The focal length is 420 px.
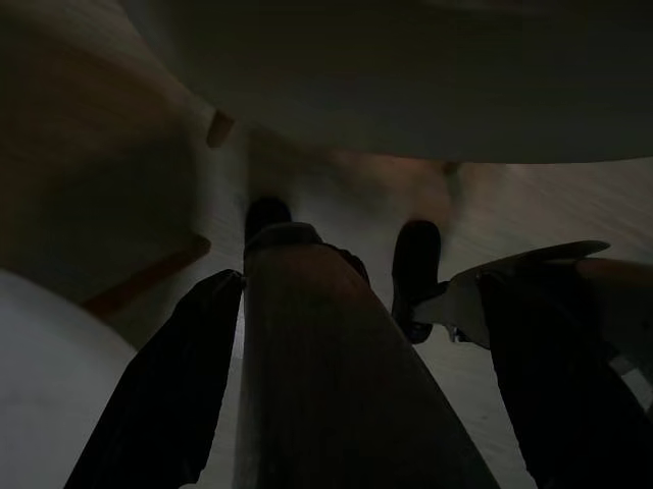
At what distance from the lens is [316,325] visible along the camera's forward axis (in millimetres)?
127

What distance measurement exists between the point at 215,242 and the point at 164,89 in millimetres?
216

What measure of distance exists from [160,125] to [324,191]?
0.24 meters

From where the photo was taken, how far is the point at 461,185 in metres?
0.62

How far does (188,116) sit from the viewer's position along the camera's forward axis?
1.820 feet

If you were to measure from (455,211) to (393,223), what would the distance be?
96mm

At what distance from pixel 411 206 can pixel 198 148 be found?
315 millimetres

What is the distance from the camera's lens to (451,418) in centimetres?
8.5

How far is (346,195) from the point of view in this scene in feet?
1.98

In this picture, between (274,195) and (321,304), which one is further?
(274,195)

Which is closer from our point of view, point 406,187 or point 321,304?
point 321,304

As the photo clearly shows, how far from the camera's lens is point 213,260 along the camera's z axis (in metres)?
0.60

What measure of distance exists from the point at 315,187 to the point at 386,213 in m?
0.11

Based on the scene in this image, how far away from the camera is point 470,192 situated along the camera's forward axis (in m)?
0.62

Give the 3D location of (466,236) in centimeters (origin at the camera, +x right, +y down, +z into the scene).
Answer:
(20.9, -1.0, 63.5)

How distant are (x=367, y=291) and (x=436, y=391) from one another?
0.05 metres

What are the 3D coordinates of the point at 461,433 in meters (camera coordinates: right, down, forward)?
(0.026, 0.038, 0.082)

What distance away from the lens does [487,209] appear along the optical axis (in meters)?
0.63

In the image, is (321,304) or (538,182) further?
(538,182)

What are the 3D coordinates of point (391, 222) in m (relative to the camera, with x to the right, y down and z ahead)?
(0.092, -0.031, 0.621)

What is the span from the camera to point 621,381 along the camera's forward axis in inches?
2.95
